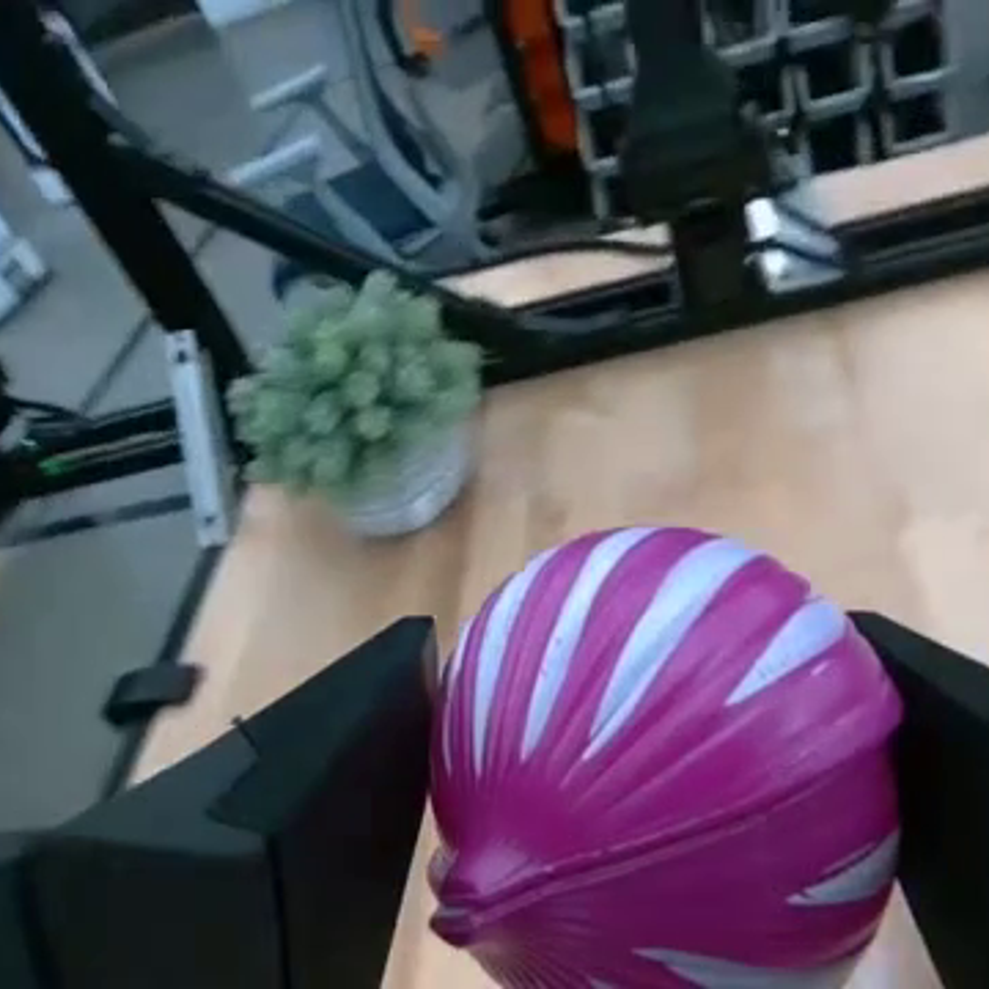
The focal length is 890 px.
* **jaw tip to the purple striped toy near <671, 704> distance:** 3 cm.
